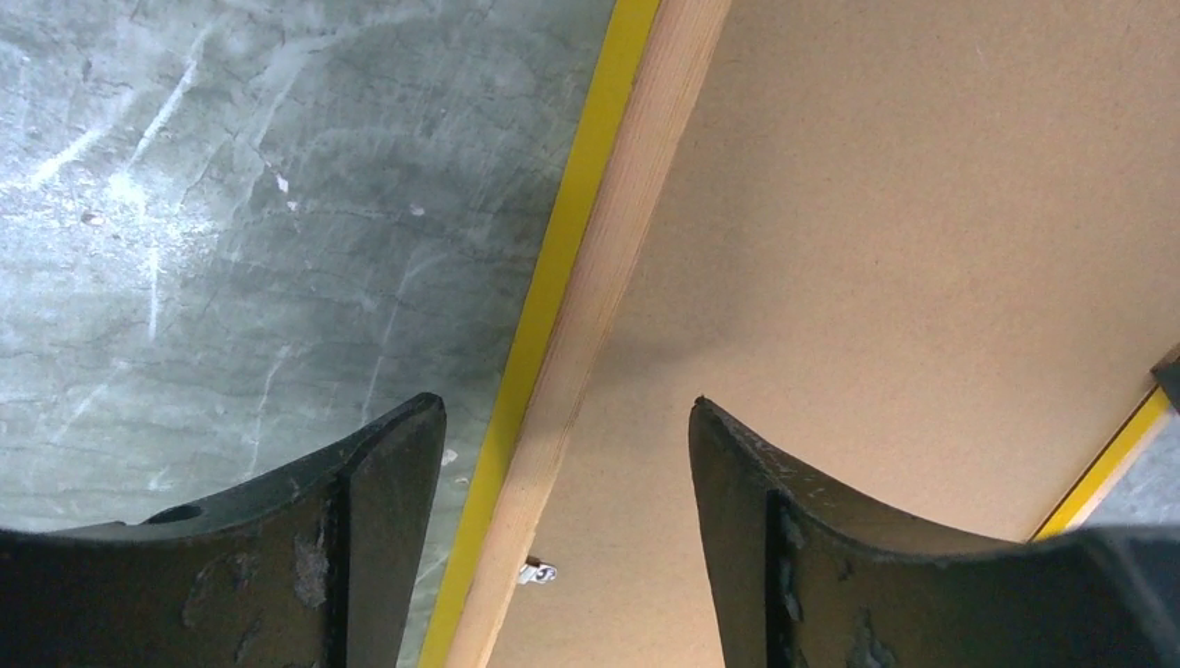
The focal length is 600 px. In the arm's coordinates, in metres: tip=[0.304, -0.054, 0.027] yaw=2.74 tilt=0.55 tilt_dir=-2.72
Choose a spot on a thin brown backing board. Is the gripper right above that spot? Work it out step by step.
Thin brown backing board: pixel (903, 288)
Going straight down, the gripper lands at: (545, 379)
Gap right in the picture: about 0.118 m
Gap up in the picture: about 0.010 m
Picture right, in the arm's axes = (cos(yaw), sin(yaw)) = (cos(2.74), sin(2.74)) = (-0.920, 0.391)
Picture up, in the arm's axes = (-sin(yaw), cos(yaw)) = (-0.391, -0.920)
Move = gap right * picture right + gap up * picture up = 0.118 * (-0.920, 0.391) + 0.010 * (-0.391, -0.920) = (-0.112, 0.037) m
Goal = tip + move = (0.304, -0.054) + (-0.112, 0.037) = (0.192, -0.017) m
Length of the move = sqrt((-0.112)^2 + 0.037^2) = 0.118 m
Lined up (within 0.02 m)? 0.118 >= 0.02, so no
